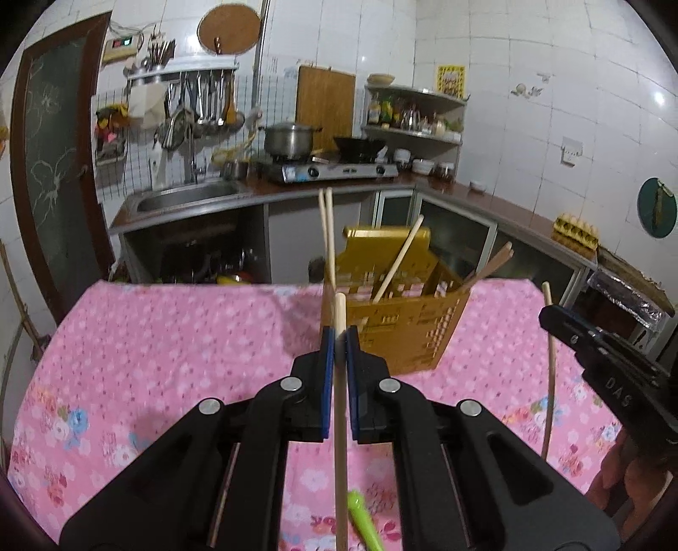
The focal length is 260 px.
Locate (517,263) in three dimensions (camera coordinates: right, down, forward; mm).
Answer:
(900, -35, 1102)

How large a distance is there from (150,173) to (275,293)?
3.977 feet

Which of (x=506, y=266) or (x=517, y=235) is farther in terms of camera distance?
(x=506, y=266)

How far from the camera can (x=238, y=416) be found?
6.9 centimetres

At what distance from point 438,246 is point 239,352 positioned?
4.521 ft

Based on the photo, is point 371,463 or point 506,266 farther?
point 506,266

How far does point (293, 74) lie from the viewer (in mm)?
1238

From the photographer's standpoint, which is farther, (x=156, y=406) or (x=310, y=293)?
(x=310, y=293)

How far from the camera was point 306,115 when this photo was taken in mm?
1406

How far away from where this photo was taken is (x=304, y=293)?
44.2 cm

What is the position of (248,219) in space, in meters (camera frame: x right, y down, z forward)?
(-0.399, -0.226, 1.097)

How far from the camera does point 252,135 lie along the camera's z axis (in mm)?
1279

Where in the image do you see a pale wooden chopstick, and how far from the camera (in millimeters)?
(340,407), 107 millimeters

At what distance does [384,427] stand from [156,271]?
51.75 inches

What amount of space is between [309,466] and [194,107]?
143.5cm

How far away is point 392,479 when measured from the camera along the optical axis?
0.636 ft

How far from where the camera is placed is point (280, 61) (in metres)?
1.148

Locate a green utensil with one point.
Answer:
(363,524)

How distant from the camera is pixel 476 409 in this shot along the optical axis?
6.1 cm

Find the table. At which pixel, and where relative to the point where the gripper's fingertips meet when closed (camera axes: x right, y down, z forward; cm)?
[170, 339], offset (-24.3, 6.5, 18.1)
